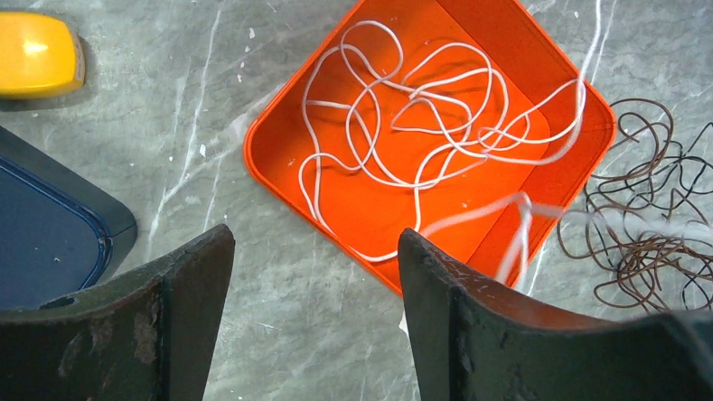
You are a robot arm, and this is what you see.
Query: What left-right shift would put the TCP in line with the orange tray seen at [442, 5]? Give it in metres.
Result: Right: 0.085 m.
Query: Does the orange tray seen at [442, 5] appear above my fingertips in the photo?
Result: Yes.
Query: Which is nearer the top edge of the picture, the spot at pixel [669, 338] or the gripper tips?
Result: The gripper tips.
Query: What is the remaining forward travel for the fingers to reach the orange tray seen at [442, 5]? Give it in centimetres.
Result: 20.0 cm.
